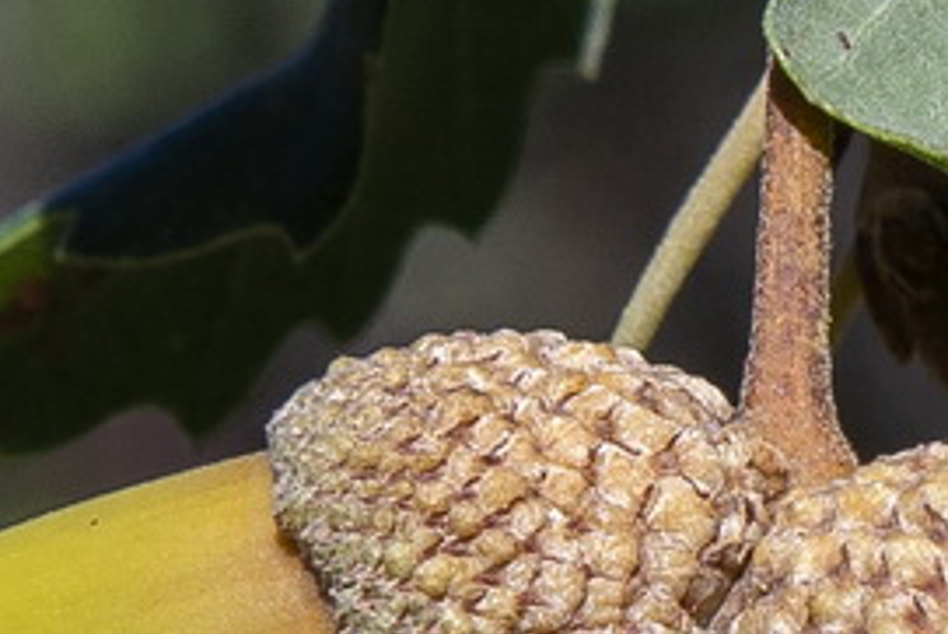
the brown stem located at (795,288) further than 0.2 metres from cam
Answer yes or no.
No
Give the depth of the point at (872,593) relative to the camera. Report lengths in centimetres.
Roughly 11.3 centimetres
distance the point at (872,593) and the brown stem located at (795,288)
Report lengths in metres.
Roughly 0.010 metres
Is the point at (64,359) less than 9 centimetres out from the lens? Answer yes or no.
No
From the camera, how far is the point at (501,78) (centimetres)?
Roughly 16.8 centimetres
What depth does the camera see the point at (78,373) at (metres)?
Roughly 0.168 metres
